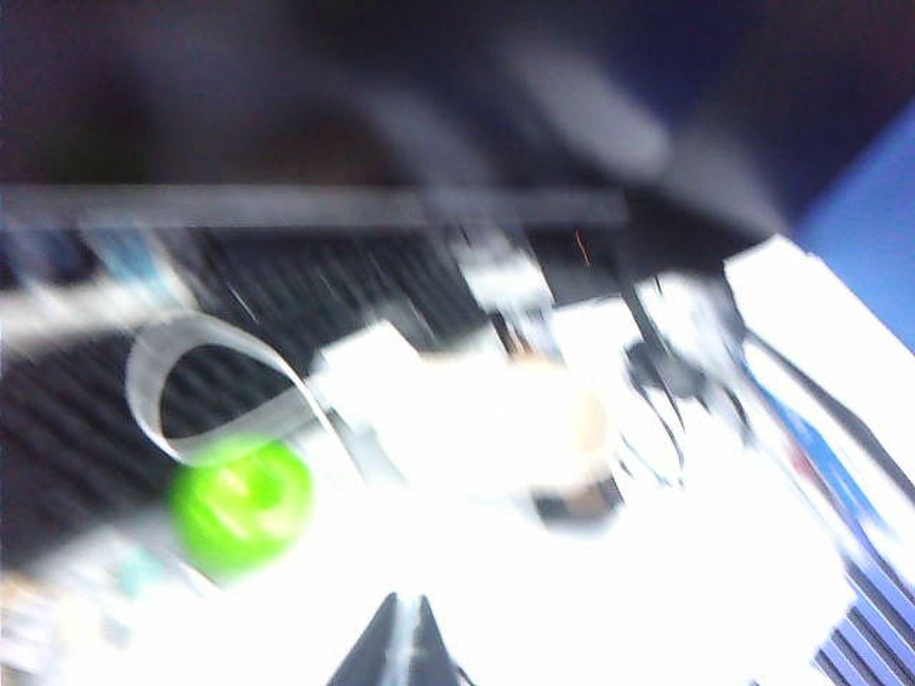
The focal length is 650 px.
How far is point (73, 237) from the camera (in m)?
0.48
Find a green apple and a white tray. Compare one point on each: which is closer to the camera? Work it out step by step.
Green apple: at (239, 500), depth ≈ 37.2 cm
White tray: at (486, 429), depth ≈ 57.2 cm
Comparison: 37.2 < 57.2
Closer: green apple
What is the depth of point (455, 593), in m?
0.47
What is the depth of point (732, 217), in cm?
85.8
